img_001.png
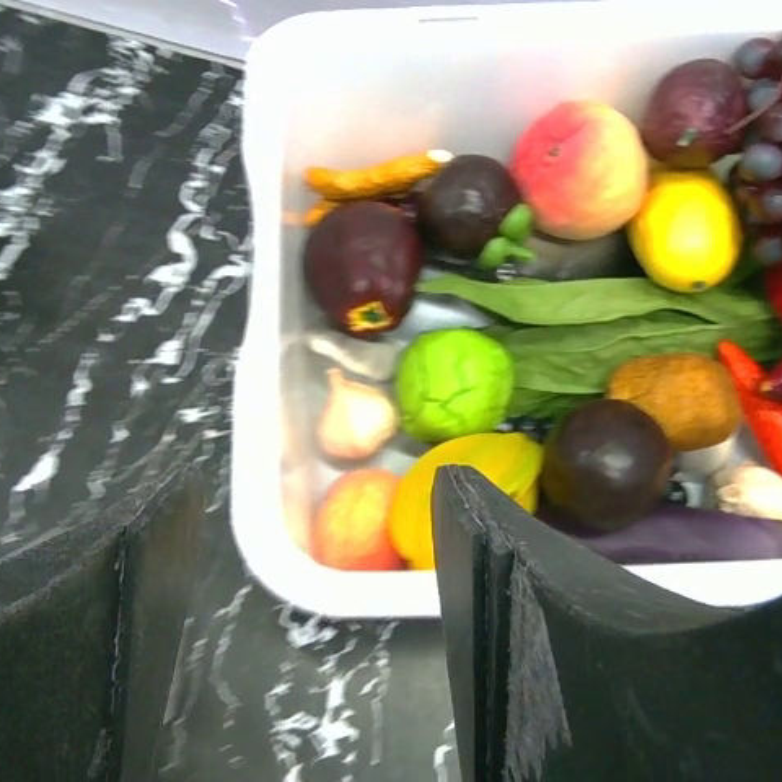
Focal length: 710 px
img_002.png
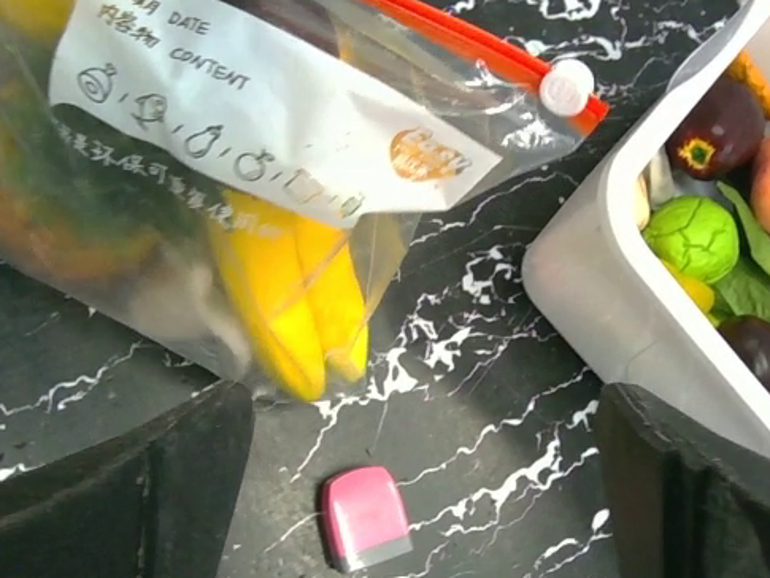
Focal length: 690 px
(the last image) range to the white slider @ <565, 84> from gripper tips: 125 mm
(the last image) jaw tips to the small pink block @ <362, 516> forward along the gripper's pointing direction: 76 mm
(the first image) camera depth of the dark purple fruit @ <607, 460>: 333 mm
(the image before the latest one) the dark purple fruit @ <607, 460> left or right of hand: right
